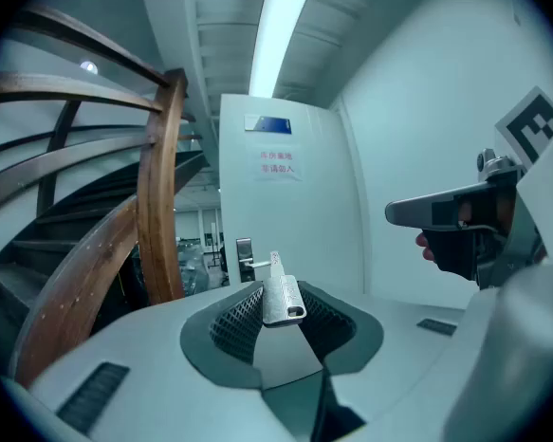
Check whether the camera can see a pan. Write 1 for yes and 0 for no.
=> 0
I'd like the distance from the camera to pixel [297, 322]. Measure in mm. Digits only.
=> 78
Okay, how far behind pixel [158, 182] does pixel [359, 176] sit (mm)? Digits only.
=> 276
